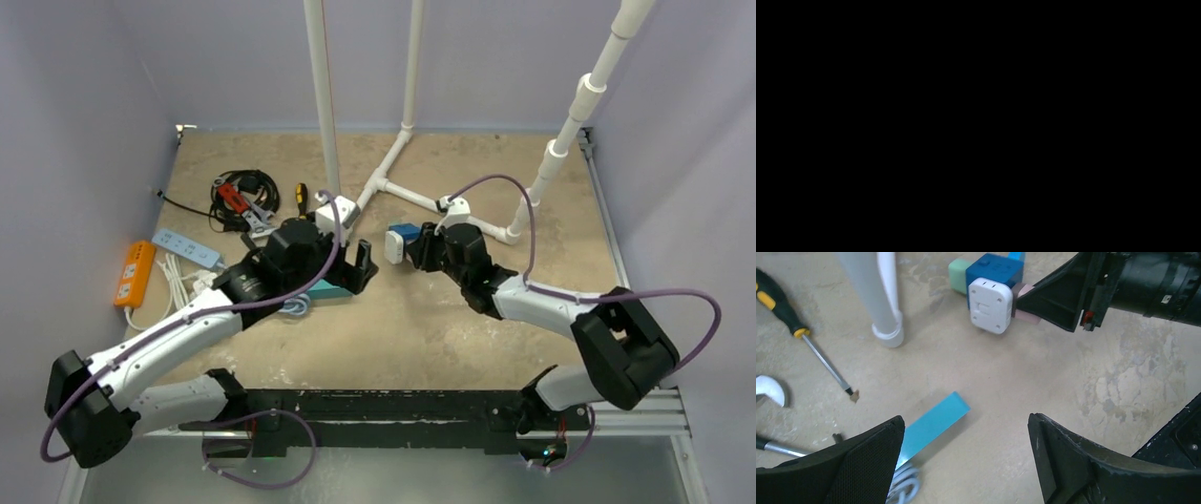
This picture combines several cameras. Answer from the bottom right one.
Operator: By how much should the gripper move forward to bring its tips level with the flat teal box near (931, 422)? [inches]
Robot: Around 2.3 inches to go.
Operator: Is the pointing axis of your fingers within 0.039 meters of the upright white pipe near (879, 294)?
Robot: Nope
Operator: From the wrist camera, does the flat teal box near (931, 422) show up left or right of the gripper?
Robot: For the flat teal box near (931, 422), it's left.
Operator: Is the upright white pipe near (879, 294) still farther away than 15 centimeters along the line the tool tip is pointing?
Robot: Nope
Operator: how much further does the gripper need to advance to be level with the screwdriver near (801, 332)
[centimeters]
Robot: Close to 15.4 centimeters.
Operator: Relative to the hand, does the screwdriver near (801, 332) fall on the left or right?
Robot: Confirmed: left.
